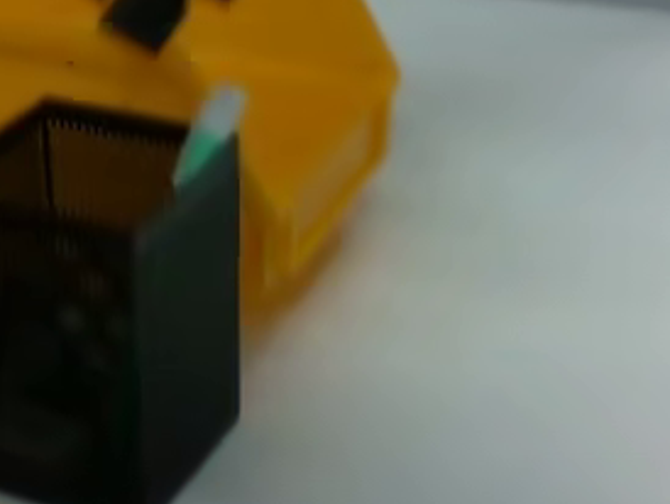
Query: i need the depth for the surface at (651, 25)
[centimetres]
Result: 85.0
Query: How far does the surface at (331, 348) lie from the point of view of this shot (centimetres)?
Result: 54.8
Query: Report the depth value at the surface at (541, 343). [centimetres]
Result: 55.8
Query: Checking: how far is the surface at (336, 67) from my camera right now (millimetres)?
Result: 623
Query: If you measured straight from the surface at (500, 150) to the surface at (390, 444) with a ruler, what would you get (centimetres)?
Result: 24.0
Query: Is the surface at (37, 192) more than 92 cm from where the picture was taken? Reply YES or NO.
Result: NO
